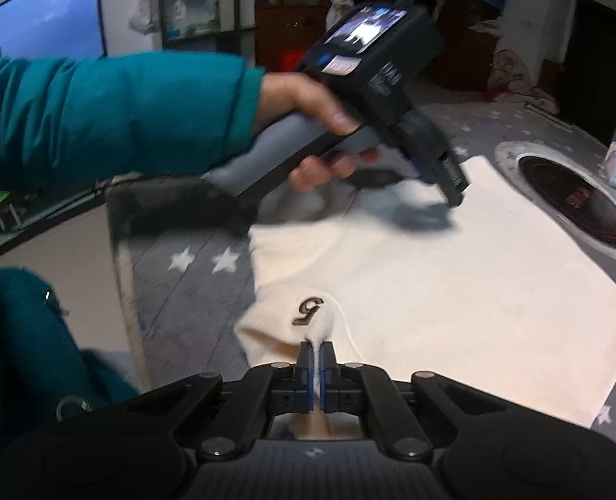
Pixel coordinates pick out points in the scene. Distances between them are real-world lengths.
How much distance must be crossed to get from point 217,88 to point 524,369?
0.914 ft

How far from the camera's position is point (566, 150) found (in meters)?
0.52

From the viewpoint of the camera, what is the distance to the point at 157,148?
0.21 metres

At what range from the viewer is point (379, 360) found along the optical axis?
184 mm

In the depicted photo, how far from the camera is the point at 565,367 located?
17.2 centimetres

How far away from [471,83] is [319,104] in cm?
407.3

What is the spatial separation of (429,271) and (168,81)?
9.23 inches

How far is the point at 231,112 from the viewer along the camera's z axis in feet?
0.66

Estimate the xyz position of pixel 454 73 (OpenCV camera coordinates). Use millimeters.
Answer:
(1656, -2057, 3096)

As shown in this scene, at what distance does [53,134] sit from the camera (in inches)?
6.87

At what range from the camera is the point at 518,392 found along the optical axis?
6.38 inches

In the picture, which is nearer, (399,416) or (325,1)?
(399,416)

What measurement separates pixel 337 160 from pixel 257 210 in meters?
0.09

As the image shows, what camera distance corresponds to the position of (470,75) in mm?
3141

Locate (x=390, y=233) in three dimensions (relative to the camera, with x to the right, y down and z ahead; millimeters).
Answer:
(68, -14, 267)

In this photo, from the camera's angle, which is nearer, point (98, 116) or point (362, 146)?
point (98, 116)

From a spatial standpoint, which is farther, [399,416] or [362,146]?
[362,146]

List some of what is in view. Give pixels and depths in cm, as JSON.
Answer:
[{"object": "cream garment", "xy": [446, 283], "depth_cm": 23.0}, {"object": "teal sleeve", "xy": [107, 112], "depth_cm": 18.1}]
